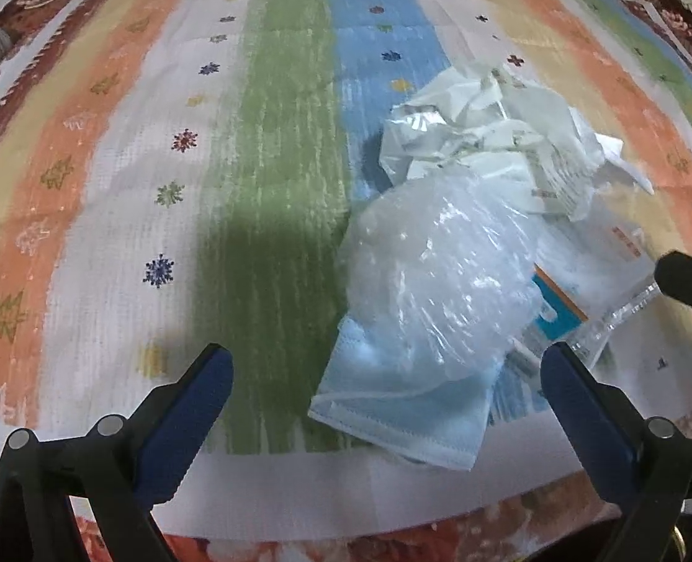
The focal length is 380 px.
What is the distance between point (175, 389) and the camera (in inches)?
3.51

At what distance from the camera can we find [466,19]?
1.270 ft

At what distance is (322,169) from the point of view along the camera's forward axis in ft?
0.879

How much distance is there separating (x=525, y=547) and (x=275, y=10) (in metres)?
0.577

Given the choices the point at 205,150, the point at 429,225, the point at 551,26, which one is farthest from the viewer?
the point at 551,26

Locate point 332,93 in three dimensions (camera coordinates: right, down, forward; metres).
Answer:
(-0.015, -0.164, 0.308)

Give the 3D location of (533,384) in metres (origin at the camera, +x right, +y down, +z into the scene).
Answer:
(0.107, 0.063, 0.198)

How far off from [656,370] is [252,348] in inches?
10.58

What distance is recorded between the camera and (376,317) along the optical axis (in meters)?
0.160

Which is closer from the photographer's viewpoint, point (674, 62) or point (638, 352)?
point (638, 352)

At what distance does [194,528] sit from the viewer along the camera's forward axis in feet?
0.525

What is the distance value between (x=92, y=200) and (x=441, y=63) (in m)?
0.351

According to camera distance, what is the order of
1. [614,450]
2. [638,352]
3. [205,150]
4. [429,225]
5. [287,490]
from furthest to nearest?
[205,150] → [638,352] → [287,490] → [429,225] → [614,450]

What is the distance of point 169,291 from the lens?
0.222 m

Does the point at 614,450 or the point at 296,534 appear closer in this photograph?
the point at 614,450

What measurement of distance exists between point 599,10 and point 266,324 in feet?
2.732

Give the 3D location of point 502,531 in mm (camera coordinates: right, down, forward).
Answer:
(82, 145, 168)

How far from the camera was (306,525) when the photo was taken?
0.166 metres

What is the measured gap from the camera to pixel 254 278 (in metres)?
0.228

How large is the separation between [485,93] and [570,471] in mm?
230

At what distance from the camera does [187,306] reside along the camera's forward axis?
0.218 m

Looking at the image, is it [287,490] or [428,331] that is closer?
[428,331]

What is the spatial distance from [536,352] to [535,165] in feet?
0.355
